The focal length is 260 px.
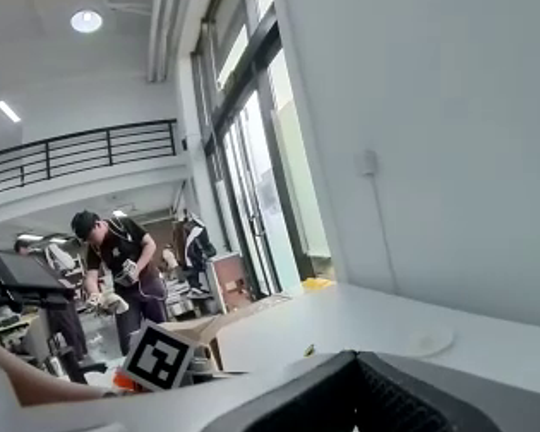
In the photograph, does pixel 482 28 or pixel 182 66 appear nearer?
pixel 482 28

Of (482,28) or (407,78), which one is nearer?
(482,28)

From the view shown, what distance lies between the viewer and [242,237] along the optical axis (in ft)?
11.438

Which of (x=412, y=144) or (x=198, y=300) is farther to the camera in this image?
(x=198, y=300)

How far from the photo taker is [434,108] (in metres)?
0.595

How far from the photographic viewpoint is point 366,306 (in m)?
0.814

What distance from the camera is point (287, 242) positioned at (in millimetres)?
2378

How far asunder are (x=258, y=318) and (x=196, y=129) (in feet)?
12.934

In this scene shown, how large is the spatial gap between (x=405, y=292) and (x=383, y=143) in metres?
0.551

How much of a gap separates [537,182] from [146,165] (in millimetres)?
5427

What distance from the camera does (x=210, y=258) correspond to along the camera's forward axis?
12.623 feet

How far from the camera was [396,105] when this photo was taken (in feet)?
2.337

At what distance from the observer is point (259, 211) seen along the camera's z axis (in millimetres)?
2782

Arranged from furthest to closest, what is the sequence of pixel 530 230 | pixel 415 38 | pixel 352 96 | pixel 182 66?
1. pixel 182 66
2. pixel 352 96
3. pixel 415 38
4. pixel 530 230

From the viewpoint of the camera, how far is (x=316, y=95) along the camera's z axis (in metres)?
1.080

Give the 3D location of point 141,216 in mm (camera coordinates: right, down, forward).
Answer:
(-2728, 5, 5621)

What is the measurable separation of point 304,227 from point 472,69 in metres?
1.712

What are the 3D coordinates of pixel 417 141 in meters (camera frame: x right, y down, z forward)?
(0.424, -0.232, 0.671)

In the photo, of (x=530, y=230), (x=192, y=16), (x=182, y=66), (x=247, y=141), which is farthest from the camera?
(x=182, y=66)

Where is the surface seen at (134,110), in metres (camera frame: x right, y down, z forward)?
(-2.662, -1.965, 4.897)

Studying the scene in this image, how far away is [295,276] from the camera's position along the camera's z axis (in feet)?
7.829

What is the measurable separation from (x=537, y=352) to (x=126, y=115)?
6.005 metres

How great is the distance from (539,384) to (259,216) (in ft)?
8.729
